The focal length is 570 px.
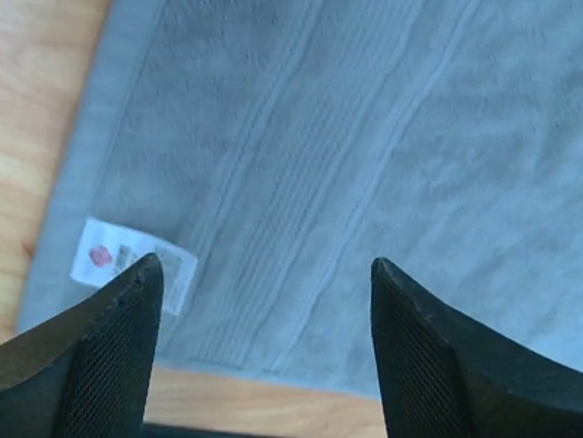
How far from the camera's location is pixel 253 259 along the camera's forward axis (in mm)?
269

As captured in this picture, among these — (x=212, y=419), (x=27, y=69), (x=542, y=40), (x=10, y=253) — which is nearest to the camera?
(x=27, y=69)

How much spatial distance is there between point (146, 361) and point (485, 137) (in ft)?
0.679

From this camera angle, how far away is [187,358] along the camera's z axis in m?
0.288

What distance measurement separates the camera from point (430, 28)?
238mm

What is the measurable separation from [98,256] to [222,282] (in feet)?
0.194

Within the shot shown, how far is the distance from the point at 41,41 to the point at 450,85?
171 mm

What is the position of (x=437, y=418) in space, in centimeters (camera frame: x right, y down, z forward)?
(2.2, 3.0, 8.8)

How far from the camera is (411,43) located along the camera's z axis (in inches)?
9.40

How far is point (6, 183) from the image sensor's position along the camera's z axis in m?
0.216

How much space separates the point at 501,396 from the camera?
0.213 feet

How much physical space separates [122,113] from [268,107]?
0.059m

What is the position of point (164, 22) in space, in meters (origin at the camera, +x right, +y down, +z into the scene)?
(-0.047, -0.072, 0.205)

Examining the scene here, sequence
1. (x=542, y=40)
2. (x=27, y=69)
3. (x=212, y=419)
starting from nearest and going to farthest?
(x=27, y=69) → (x=542, y=40) → (x=212, y=419)

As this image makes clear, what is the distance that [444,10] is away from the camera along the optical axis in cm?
23.6

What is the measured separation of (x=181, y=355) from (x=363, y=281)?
0.325 ft

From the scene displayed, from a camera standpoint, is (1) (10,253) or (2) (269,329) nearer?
(1) (10,253)

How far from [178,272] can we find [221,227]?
1.16 inches

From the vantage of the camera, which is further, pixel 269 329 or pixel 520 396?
pixel 269 329

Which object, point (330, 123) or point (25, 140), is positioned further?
point (330, 123)

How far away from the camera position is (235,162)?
0.242m

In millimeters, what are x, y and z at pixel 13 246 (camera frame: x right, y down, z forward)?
(-114, 11, 230)

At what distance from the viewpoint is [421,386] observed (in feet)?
0.316
